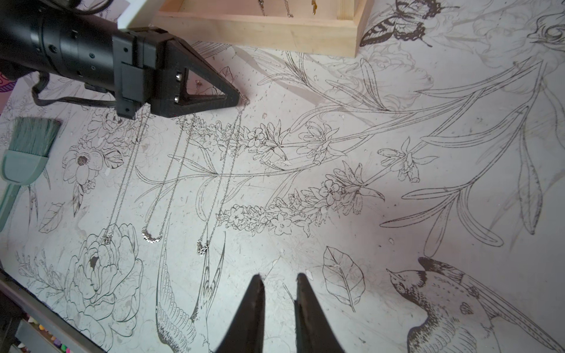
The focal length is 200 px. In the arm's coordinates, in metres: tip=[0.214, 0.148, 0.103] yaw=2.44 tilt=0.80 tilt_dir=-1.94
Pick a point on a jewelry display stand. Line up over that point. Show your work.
Jewelry display stand: pixel (220, 21)
Spot straight below the gripper: (310, 261)
Gap right in the picture ≈ -0.093 m
Gap up in the picture ≈ 0.254 m
Picture right, in the arm's axes = (cos(yaw), sin(yaw)) = (cos(2.44), sin(2.44)) = (-0.764, 0.645)
Picture up, in the arm's axes = (-sin(yaw), cos(yaw)) = (-0.645, -0.764)
Move = gap right * picture right + gap up * picture up = -0.093 * (-0.764, 0.645) + 0.254 * (-0.645, -0.764) = (-0.093, -0.254) m
Target = tip + move = (0.214, 0.148) + (-0.093, -0.254) = (0.121, -0.106) m
Distance to move = sqrt((-0.093)^2 + (-0.254)^2) = 0.270 m
Lined up already (within 0.02 m)? 0.270 >= 0.02, so no
